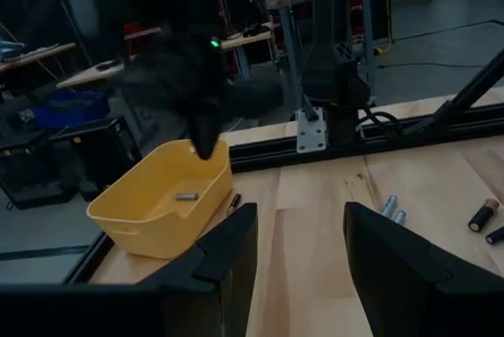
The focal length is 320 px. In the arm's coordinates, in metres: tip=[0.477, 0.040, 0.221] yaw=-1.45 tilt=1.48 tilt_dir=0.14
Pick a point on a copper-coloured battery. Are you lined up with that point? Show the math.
Copper-coloured battery: at (488, 209)
Going straight down, the gripper lands: below the picture
Offset right in the picture ≈ 0.201 m
Offset up in the picture ≈ 0.210 m
Picture right, in the arm's axes = (cos(yaw), sin(yaw)) = (cos(-1.45), sin(-1.45)) = (0.121, -0.993)
Picture up, in the arm's axes = (-sin(yaw), cos(yaw)) = (0.993, 0.121)
Move = offset right × picture right + offset up × picture up = 0.201 × (0.121, -0.993) + 0.210 × (0.993, 0.121) = (0.233, -0.174) m
New position = tip + move = (0.477, 0.040) + (0.233, -0.174) = (0.710, -0.134) m
Distance to move = √(0.233² + (-0.174)²) = 0.291 m
Lined up (within 0.02 m)? 0.291 ≥ 0.02, so no
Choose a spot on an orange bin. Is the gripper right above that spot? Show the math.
Orange bin: at (153, 224)
Going straight down, the gripper lands: below the picture
Offset right in the picture ≈ -0.179 m
Offset up in the picture ≈ 0.218 m
Picture right, in the arm's axes = (cos(yaw), sin(yaw)) = (cos(-1.45), sin(-1.45)) = (0.121, -0.993)
Picture up, in the arm's axes = (-sin(yaw), cos(yaw)) = (0.993, 0.121)
Move = offset right × picture right + offset up × picture up = -0.179 × (0.121, -0.993) + 0.218 × (0.993, 0.121) = (0.195, 0.204) m
New position = tip + move = (0.477, 0.040) + (0.195, 0.204) = (0.672, 0.244) m
Distance to move = √(0.195² + 0.204²) = 0.282 m
Lined up (within 0.02 m)? 0.282 ≥ 0.02, so no
